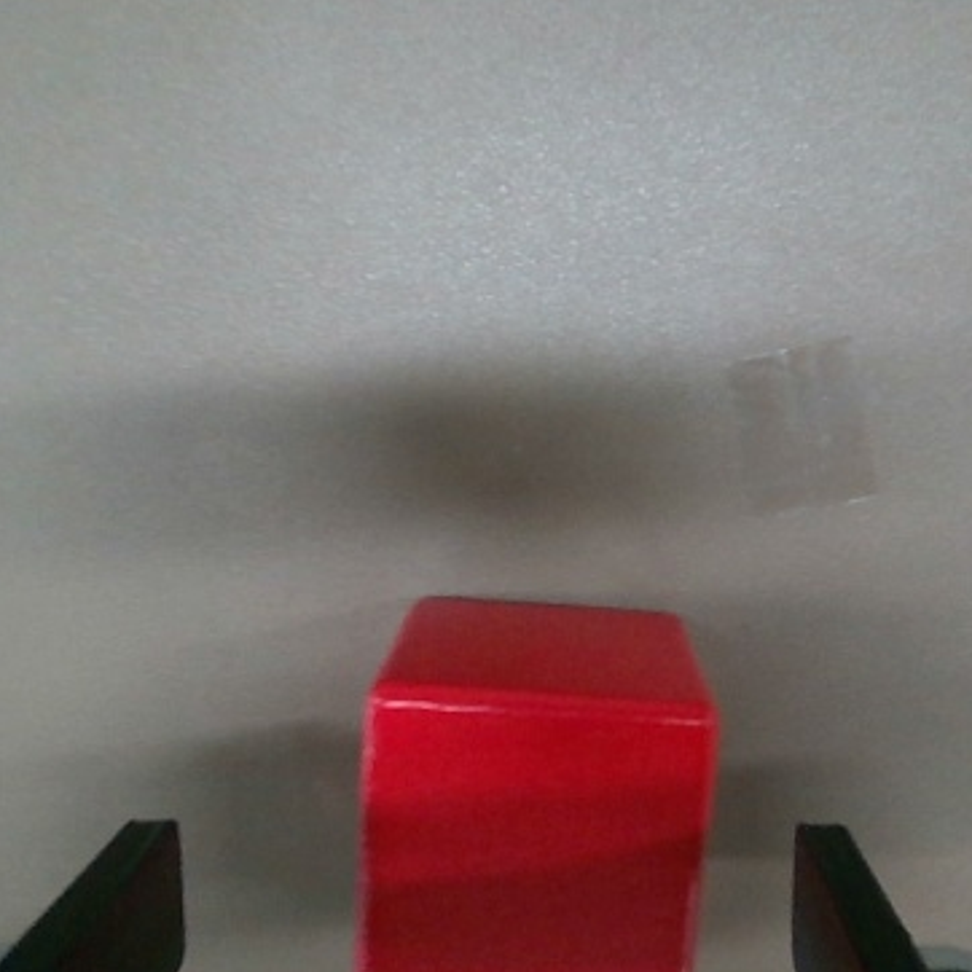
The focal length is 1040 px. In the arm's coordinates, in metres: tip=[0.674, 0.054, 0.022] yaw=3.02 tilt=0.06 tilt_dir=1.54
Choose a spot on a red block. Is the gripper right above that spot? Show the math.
Red block: pixel (541, 809)
Spot straight below the gripper: (490, 848)
Error right in the picture ≈ 0.008 m
Error up in the picture ≈ 0.015 m
Picture right, in the arm's axes = (cos(yaw), sin(yaw)) = (cos(3.02), sin(3.02)) = (-0.993, 0.121)
Picture up, in the arm's axes = (-sin(yaw), cos(yaw)) = (-0.121, -0.993)
Move = error right × picture right + error up × picture up = 0.008 × (-0.993, 0.121) + 0.015 × (-0.121, -0.993) = (-0.010, -0.014) m
Goal = tip + move = (0.674, 0.054) + (-0.010, -0.014) = (0.664, 0.040) m
Distance to move = √((-0.010)² + (-0.014)²) = 0.017 m
Lined up (within 0.02 m)? 0.017 < 0.02, so yes
